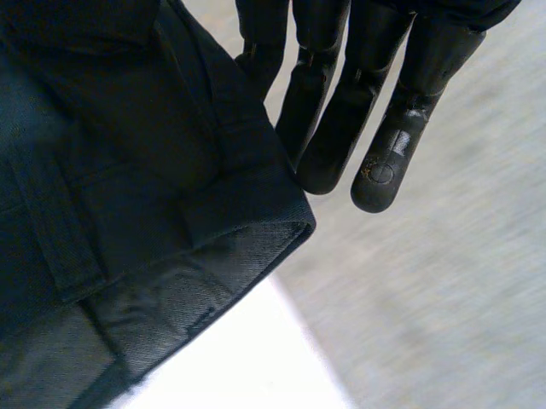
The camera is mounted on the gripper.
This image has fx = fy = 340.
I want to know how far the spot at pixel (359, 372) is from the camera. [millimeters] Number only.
559

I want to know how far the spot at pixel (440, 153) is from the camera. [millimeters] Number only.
520

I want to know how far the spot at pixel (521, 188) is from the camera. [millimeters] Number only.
478

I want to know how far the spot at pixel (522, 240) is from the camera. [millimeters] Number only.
476

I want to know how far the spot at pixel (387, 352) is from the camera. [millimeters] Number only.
543

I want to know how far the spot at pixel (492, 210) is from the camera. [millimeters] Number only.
491

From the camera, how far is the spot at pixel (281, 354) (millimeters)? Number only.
500

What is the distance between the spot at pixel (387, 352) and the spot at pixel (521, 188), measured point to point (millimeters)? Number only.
321

